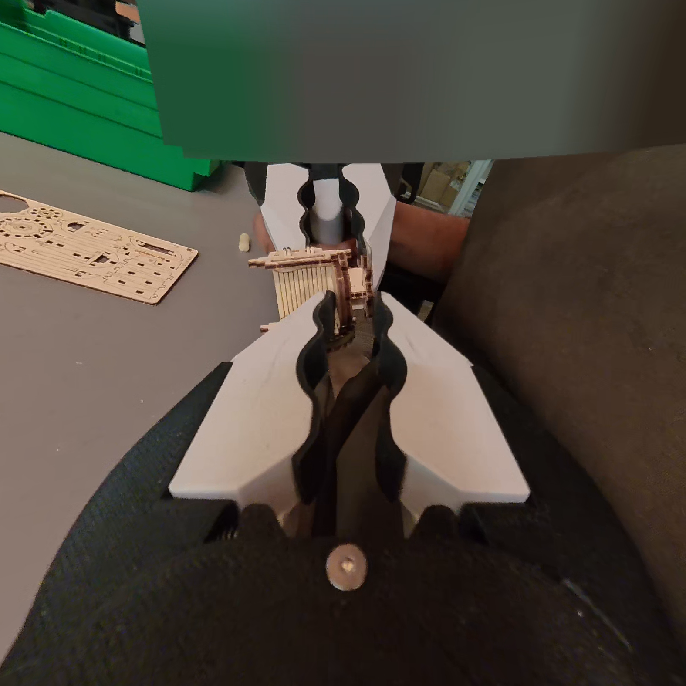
Compute the depth of the spot at pixel (518, 376) in camera coordinates. -> roughly 16.6 cm
Which would the camera see as farther away: the spot at pixel (444, 577) or the spot at pixel (598, 266)? -> the spot at pixel (598, 266)
Identify the one closer to the camera: the spot at pixel (575, 478) or the spot at pixel (527, 325). -> the spot at pixel (575, 478)
Which sits closer to the camera, the spot at pixel (661, 570) or the spot at pixel (332, 242), in this frame? -> the spot at pixel (661, 570)
The spot at pixel (332, 242) and the spot at pixel (598, 266): distance? -> roughly 15.5 cm
